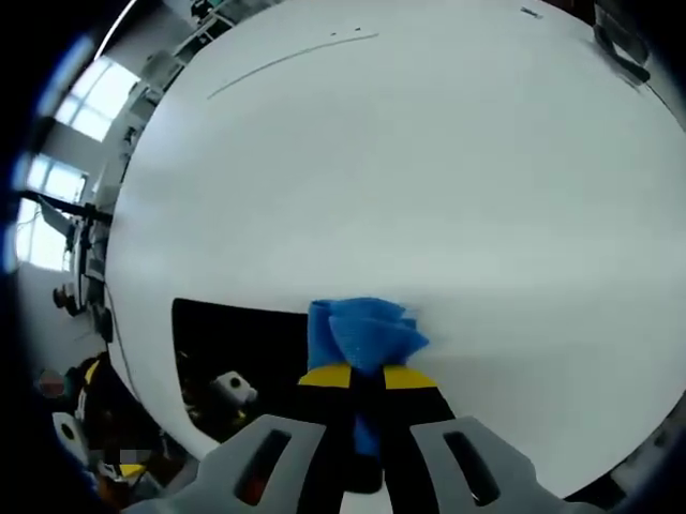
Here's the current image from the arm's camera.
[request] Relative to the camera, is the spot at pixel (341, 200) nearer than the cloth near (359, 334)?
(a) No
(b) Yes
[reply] a
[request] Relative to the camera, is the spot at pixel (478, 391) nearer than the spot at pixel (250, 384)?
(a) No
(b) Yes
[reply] b
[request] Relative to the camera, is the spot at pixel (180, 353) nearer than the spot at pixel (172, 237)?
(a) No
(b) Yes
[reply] b
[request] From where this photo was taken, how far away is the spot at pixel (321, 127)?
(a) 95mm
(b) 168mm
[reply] b
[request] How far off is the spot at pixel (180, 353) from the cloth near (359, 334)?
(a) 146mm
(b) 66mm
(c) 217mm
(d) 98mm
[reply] c
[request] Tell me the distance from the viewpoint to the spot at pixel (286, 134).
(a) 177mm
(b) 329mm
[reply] a
